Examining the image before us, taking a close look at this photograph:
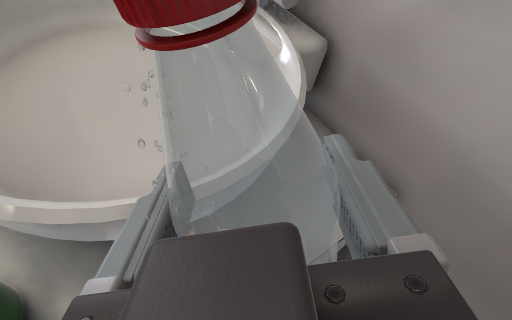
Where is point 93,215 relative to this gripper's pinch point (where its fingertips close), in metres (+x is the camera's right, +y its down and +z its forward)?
(-0.112, 0.033, 0.035)

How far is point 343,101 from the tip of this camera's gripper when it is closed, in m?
0.329

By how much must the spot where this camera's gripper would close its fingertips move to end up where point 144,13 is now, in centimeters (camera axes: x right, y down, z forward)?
(-2.3, -3.5, -10.1)

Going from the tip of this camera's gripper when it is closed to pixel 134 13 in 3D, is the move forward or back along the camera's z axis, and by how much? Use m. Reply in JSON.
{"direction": "back", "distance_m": 0.100}

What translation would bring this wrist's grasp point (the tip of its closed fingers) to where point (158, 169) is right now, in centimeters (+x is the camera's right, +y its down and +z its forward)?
(-11.8, 0.6, 18.2)

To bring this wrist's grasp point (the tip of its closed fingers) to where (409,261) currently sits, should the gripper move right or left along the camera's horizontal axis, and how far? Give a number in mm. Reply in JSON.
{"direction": "right", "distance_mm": 37}

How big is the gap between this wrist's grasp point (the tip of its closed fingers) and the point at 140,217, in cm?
6.6

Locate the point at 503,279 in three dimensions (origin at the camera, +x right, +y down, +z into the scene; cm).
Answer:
(30.4, 14.7, 34.3)

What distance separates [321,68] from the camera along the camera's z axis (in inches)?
17.76

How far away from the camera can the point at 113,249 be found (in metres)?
0.103

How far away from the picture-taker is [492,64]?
273mm

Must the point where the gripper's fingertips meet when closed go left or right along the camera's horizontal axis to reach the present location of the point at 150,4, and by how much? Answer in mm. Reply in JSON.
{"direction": "left", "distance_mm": 21}

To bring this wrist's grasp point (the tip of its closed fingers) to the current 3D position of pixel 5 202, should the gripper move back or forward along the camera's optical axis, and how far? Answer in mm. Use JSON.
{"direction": "forward", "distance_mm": 30}

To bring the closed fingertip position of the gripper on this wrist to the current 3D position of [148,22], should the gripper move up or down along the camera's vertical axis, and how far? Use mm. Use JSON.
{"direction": "up", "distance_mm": 34}

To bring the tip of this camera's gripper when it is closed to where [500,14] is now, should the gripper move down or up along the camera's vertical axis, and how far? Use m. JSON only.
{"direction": "up", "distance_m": 0.138}

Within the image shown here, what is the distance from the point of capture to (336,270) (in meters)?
0.068

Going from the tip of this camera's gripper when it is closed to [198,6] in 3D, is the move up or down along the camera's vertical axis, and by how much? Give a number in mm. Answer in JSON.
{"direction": "up", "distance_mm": 36}

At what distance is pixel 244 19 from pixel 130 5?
0.024m
